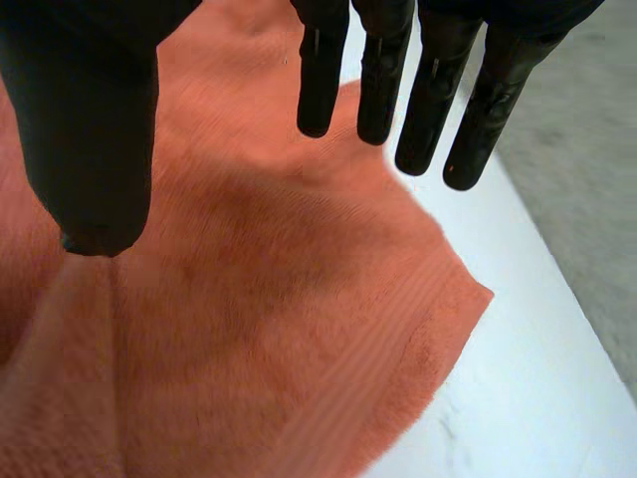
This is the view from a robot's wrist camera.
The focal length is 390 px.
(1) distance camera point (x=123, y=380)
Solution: 6.3 inches.
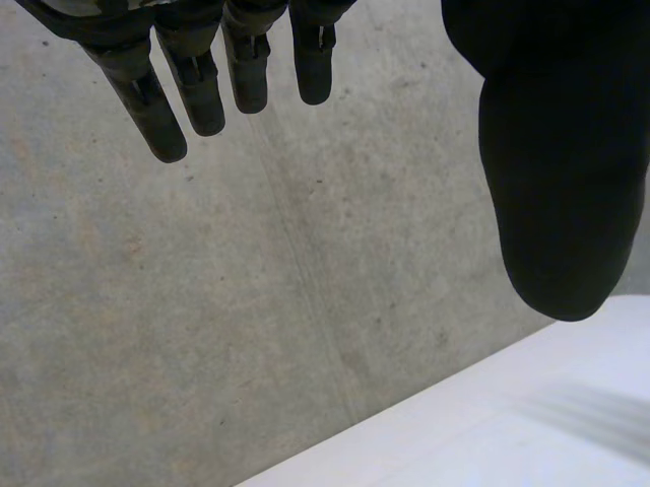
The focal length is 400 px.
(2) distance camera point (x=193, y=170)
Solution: 25.6 inches.
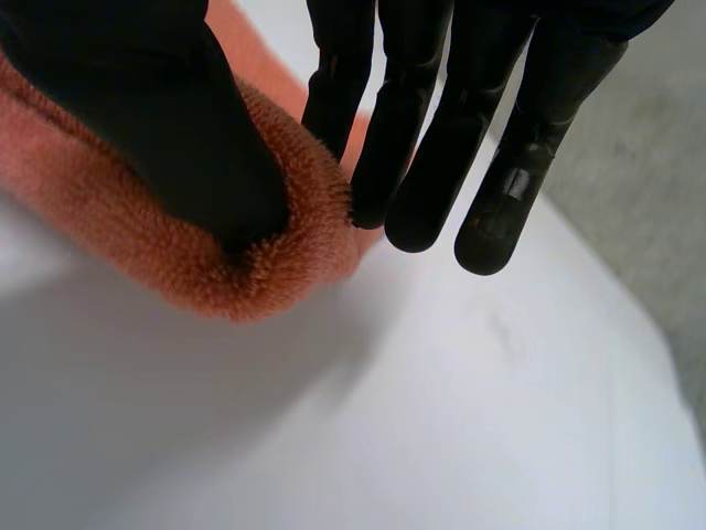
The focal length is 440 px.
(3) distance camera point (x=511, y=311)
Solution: 12.1 inches.
